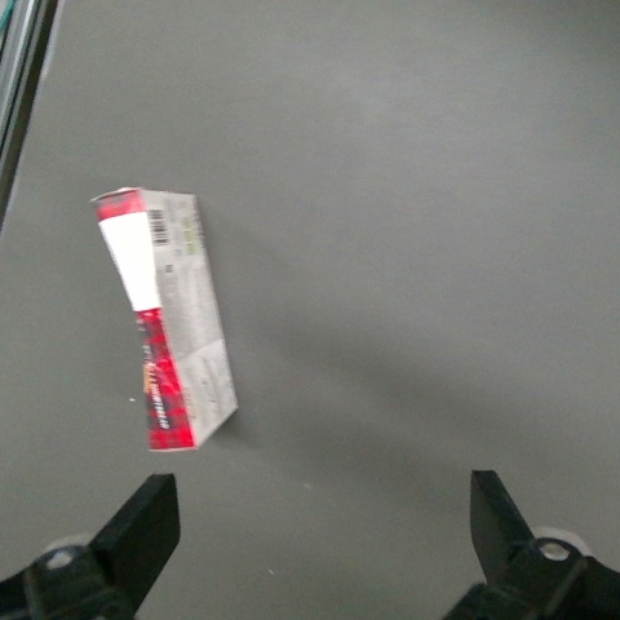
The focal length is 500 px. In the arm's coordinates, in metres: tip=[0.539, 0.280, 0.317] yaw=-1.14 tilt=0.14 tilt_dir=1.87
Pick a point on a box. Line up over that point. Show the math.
Box: at (151, 229)
Going straight down, the gripper lands at: (389, 323)
Gap right in the picture ≈ -0.179 m
Gap up in the picture ≈ 0.087 m
Picture right, in the arm's axes = (cos(yaw), sin(yaw)) = (cos(-1.14), sin(-1.14)) = (0.418, -0.909)
Picture up, in the arm's axes = (-sin(yaw), cos(yaw)) = (0.909, 0.418)
Move = gap right × picture right + gap up × picture up = -0.179 × (0.418, -0.909) + 0.087 × (0.909, 0.418) = (0.004, 0.199) m
Goal = tip + move = (0.539, 0.280) + (0.004, 0.199) = (0.543, 0.479) m
Distance to move = √(0.004² + 0.199²) = 0.199 m
Lined up to begin with (within 0.02 m)? 0.199 ≥ 0.02, so no
